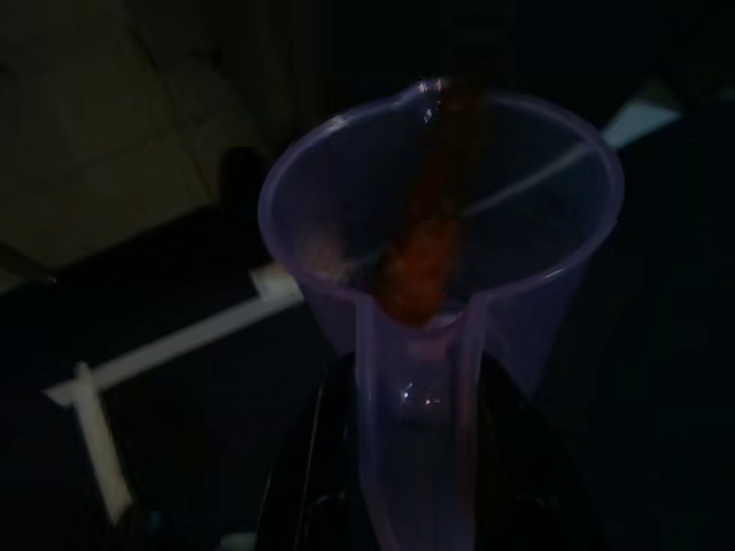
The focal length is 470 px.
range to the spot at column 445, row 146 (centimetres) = 13
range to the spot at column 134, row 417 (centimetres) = 62
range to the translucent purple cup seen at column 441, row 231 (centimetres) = 13
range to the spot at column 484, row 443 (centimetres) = 8
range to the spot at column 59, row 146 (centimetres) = 80
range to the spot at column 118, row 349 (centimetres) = 64
